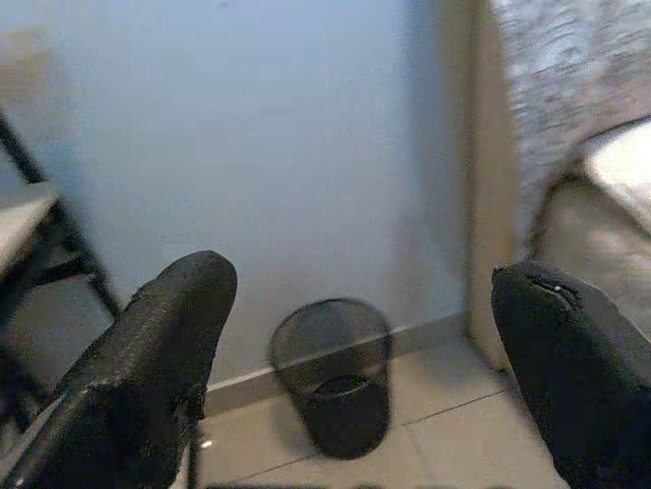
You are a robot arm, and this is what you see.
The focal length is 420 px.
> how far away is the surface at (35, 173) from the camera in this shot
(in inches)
22.3 in
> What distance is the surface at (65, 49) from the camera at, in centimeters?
51.0 cm
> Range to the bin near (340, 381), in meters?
0.905 m
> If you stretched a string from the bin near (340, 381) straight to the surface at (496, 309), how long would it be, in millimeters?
856 mm
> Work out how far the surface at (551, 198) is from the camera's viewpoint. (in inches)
21.2 in
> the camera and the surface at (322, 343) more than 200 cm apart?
Nope
